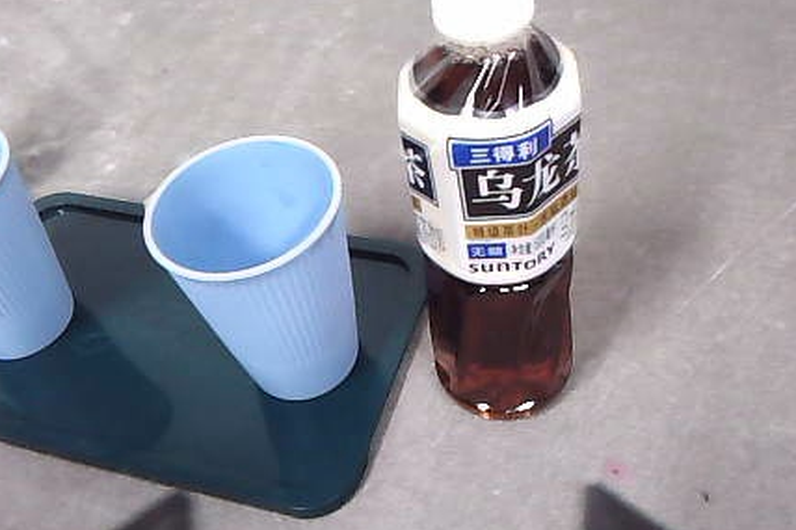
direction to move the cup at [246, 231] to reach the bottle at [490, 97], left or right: right
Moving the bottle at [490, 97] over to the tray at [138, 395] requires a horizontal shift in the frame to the left.
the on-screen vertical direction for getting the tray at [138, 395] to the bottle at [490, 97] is up
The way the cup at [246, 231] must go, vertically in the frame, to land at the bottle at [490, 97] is up.
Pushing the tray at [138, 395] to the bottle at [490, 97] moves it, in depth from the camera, closer
